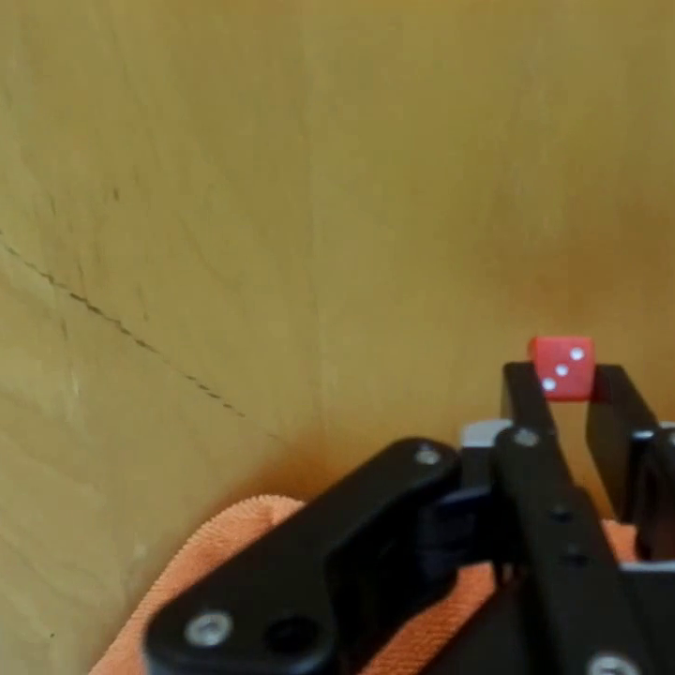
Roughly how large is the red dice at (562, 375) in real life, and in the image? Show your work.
Physical span: about 1.6 cm
Edge pixels: (562, 336), (562, 401)
Apparent span = 401 - 336 = 65 px
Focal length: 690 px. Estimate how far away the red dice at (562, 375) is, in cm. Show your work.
Depth = focal length * physical span / apparent span = 690 * 1.6 / 65 = 17.0 cm
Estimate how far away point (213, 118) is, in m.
0.181
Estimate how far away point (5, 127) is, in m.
0.185
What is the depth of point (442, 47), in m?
0.171
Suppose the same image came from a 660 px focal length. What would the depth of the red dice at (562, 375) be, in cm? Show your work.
Depth = focal length * physical span / apparent span = 660 * 1.6 / 65 = 16.2 cm
